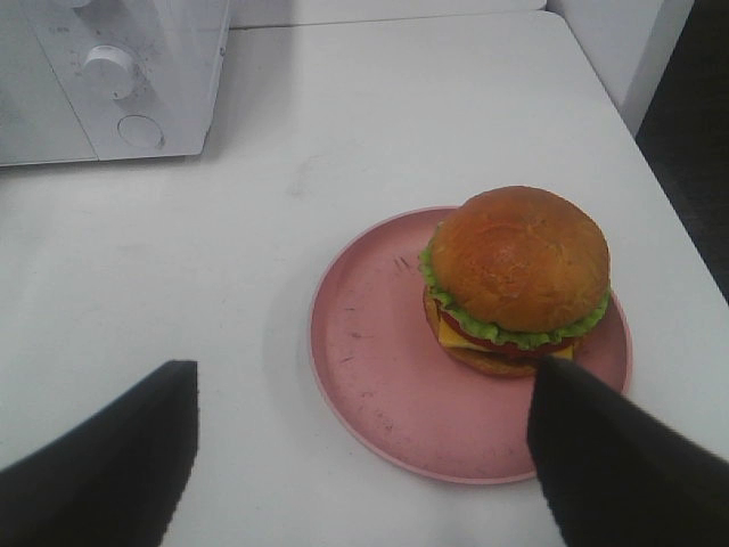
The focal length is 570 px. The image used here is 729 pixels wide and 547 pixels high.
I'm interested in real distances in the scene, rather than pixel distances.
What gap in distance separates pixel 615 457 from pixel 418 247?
0.353m

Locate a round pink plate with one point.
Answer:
(376, 375)

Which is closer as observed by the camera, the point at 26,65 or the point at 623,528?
the point at 623,528

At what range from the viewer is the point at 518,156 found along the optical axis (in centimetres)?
52.4

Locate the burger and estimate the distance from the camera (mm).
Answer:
(518,275), 319 mm

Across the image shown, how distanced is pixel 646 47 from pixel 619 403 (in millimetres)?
523

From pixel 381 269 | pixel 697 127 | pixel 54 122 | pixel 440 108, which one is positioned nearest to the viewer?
pixel 381 269

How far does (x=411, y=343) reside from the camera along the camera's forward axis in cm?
39.1

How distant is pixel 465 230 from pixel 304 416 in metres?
0.157

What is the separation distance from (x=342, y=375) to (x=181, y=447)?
0.274 m

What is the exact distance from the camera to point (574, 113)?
56.3 cm

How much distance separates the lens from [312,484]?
33.9 cm

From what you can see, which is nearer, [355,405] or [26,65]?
[355,405]

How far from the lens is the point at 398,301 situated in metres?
0.414

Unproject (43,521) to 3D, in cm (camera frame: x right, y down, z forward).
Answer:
(-3.6, 3.0, 6.4)

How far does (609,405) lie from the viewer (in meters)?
0.095

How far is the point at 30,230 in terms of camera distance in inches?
19.04

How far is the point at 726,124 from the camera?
1.647 m

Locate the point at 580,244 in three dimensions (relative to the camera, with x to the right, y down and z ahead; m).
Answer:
(0.123, -0.004, 0.325)
